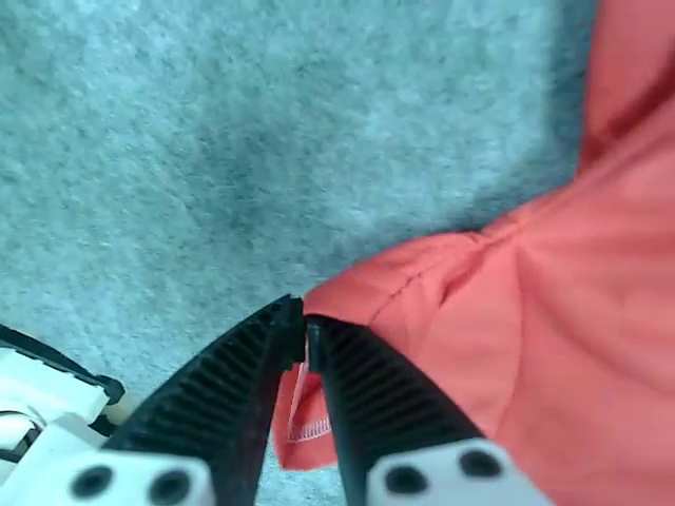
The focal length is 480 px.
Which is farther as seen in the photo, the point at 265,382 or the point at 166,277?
the point at 166,277

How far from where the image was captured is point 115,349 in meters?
0.220

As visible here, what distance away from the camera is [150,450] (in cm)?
8.1

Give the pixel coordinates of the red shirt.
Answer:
(548, 316)

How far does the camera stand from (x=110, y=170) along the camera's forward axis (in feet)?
0.518

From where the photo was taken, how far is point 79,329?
0.707 feet

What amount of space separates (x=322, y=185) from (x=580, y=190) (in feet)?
0.230

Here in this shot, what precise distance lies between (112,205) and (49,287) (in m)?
0.063

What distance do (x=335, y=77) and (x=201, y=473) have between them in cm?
9.6

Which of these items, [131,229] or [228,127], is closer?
[228,127]

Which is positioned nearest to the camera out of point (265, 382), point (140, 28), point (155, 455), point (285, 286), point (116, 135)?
point (155, 455)

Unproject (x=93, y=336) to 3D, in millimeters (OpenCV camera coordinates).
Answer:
(-107, 41, 217)

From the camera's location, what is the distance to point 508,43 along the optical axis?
0.367 ft

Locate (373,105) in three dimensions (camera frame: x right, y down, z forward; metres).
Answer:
(0.011, -0.037, 0.127)

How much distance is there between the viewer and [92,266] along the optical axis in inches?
7.42

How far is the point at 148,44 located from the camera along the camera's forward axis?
129 mm

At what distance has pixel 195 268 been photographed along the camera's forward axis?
17.8cm
